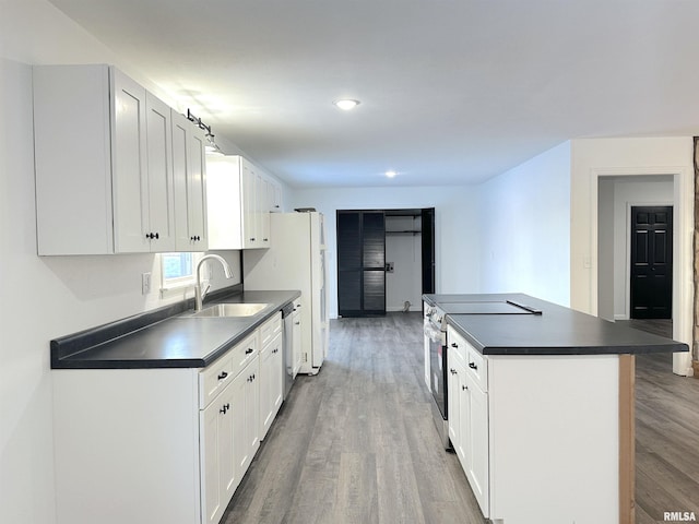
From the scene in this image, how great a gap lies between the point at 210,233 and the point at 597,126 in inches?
135

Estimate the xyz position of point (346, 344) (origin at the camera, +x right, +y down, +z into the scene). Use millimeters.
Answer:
(-37, 1106, 6121)

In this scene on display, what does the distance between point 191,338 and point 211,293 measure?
163 cm

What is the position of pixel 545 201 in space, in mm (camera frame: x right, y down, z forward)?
(2235, -691, 5203)

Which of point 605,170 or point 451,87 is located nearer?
point 451,87

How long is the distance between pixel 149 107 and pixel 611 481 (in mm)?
2663

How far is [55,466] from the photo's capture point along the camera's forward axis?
185cm

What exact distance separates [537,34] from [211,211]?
2.57 meters

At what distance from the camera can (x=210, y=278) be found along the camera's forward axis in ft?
12.7

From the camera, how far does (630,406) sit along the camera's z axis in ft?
6.50

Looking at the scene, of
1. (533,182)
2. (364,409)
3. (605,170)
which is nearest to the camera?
(364,409)

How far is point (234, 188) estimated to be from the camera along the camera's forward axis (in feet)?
11.9

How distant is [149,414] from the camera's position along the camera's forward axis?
1.84 metres

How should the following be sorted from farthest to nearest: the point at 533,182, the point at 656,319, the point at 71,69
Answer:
the point at 656,319, the point at 533,182, the point at 71,69

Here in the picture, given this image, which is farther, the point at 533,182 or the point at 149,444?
the point at 533,182

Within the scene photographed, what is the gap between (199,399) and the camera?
6.08ft

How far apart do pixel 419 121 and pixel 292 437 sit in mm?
2627

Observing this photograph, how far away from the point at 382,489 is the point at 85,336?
1708mm

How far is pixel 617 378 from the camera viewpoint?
2002mm

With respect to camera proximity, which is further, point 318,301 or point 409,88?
point 318,301

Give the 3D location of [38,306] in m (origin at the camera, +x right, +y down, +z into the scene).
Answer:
(-1.23, 0.17, 1.80)

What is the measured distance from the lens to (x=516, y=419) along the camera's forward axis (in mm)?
2014

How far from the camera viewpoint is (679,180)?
457 cm
